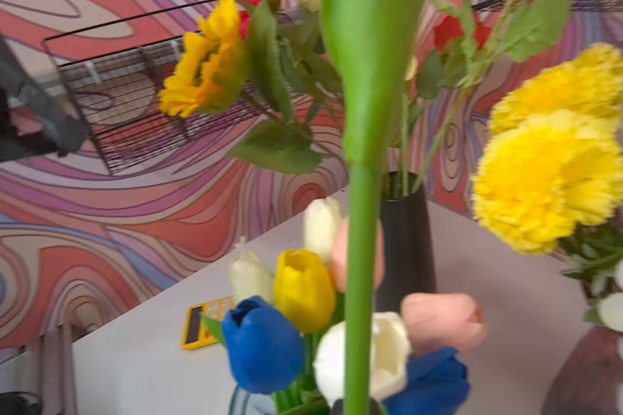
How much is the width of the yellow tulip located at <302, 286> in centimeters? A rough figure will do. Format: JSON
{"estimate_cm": 3}
